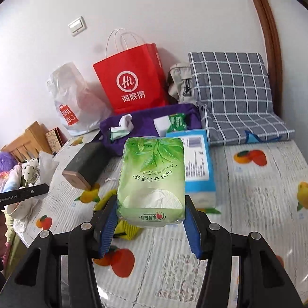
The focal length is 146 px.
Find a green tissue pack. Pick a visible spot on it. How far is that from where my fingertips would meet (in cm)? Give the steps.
Where the fingertips would meet: at (151, 201), depth ≈ 12.9 cm
Green tissue pack: at (151, 175), depth ≈ 11.4 cm
Ahead = object depth − fingertip depth = 11.4 − 12.9 = -1.5 cm
Right of the fingertips ≈ -0.1 cm
Down from the fingertips ≈ -2.5 cm
Distance = √(ahead² + right² + down²) = √((-1.5)² + (-0.1)² + (-2.5)²) = 2.9 cm
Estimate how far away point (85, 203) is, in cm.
31.3
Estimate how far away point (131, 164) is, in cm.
12.1
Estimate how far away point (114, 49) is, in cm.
48.3
